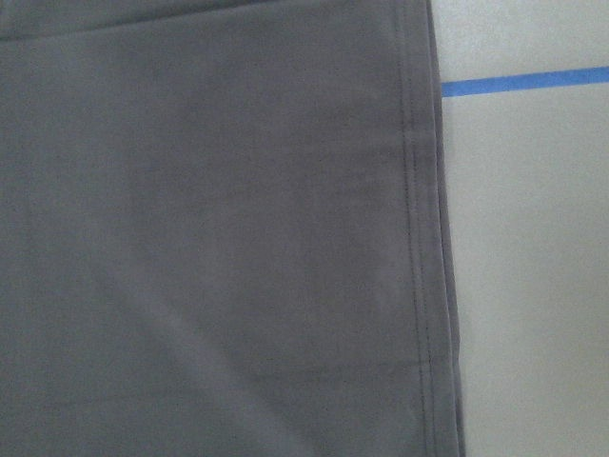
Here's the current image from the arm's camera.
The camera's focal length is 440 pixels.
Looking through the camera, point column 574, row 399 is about 11.0 inches away.
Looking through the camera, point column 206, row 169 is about 12.4 inches away.
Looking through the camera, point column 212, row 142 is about 12.4 inches away.
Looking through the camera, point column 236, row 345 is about 12.2 inches away.
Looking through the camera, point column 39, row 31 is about 13.2 inches away.
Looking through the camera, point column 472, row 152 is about 11.4 inches away.
